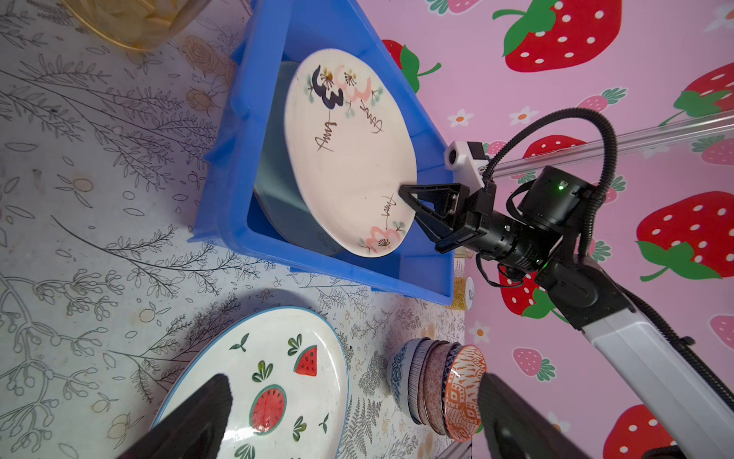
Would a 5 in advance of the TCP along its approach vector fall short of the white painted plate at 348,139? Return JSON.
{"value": true}
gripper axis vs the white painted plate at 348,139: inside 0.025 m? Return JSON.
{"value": false}
